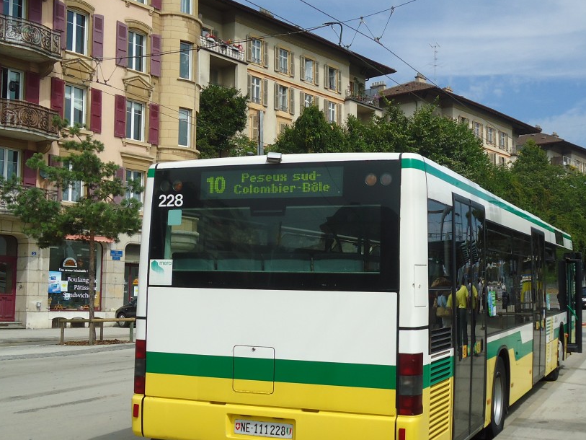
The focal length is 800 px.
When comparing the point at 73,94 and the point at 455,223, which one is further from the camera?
the point at 73,94

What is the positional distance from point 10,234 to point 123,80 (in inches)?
357

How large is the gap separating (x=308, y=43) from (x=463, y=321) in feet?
166

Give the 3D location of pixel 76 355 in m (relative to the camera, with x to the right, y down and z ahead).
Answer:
(-5.76, 3.63, 21.55)

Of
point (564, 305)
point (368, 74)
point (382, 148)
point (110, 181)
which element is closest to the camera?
point (564, 305)

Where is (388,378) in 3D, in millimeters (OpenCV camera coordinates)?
(720, 1190, 5917)

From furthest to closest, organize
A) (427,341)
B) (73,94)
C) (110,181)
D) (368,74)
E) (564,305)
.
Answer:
1. (368,74)
2. (73,94)
3. (110,181)
4. (564,305)
5. (427,341)

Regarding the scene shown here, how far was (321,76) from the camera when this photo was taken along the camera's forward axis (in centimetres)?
5749

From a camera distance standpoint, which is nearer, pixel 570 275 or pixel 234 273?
pixel 234 273

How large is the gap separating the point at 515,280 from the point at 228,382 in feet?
15.7

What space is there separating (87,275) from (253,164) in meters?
30.7

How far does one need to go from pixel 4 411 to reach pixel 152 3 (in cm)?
3167

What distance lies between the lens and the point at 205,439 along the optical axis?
6.46 m

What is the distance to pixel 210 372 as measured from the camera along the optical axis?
6547mm

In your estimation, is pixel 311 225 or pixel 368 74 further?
pixel 368 74

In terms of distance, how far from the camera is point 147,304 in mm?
6917

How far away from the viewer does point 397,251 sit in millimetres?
5980

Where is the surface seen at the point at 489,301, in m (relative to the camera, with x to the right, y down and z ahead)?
(2.04, 0.85, 8.16)

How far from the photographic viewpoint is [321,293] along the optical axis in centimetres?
624

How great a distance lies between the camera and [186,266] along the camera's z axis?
22.4 ft

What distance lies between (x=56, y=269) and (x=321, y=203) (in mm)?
30369

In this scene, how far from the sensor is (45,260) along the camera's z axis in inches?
1347

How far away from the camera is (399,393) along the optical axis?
588 centimetres
